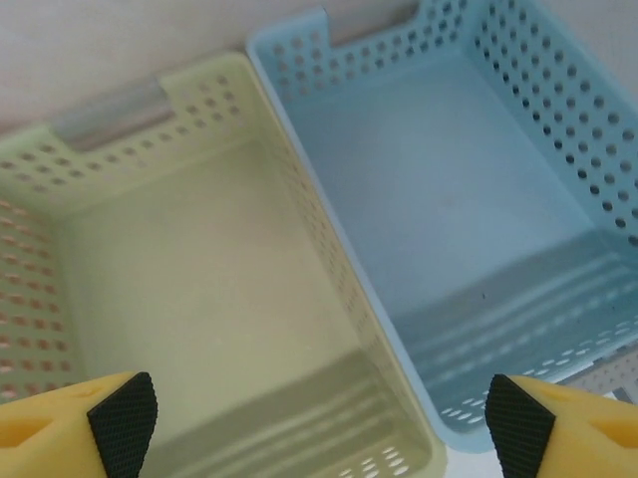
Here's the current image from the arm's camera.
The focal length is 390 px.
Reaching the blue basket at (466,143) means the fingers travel twelve centimetres right, zero centimetres up and twenty-seven centimetres forward.
